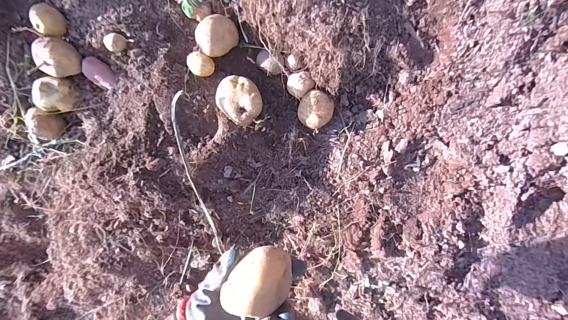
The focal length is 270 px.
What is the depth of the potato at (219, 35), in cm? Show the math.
Edges: (194, 35), (239, 35)
Physical size ~ 7.4 cm
Size in pixels = 239 - 194 = 45 px
Depth = focal length * physical size / size in pixels = 270 * 7.4 / 45 = 44.4 cm
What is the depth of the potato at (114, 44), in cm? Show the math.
Edges: (102, 41), (128, 41)
Physical size ~ 4.0 cm
Size in pixels = 128 - 102 = 26 px
Depth = focal length * physical size / size in pixels = 270 * 4.0 / 26 = 41.5 cm
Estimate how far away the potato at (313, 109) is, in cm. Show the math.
Edges: (315, 89), (315, 129)
Physical size ~ 7.4 cm
Size in pixels = 129 - 89 = 40 px
Depth = focal length * physical size / size in pixels = 270 * 7.4 / 40 = 50.0 cm
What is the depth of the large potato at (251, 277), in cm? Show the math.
Edges: (221, 287), (291, 287)
Physical size ~ 7.6 cm
Size in pixels = 291 - 221 = 70 px
Depth = focal length * physical size / size in pixels = 270 * 7.6 / 70 = 29.3 cm
